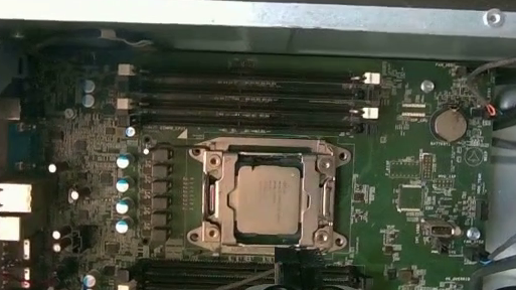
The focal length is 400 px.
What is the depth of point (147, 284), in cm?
25.9
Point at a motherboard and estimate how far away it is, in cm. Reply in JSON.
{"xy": [190, 163], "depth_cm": 26.1}
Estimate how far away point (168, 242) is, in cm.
26.4
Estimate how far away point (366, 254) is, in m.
0.264
